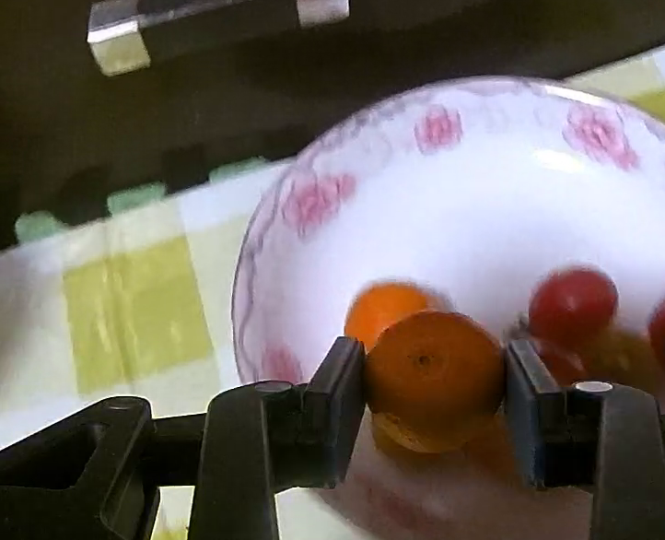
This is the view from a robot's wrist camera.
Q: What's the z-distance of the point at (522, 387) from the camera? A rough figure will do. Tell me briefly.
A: About 122 mm from the camera.
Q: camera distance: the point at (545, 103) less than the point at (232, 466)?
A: no
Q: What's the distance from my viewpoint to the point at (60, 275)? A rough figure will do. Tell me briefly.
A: It's about 276 mm away.
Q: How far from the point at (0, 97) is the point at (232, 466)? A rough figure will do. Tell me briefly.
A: My estimate is 218 mm.
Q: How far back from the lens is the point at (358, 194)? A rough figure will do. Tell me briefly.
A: I'd estimate 261 mm.
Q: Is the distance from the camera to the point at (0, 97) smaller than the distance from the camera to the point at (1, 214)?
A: yes
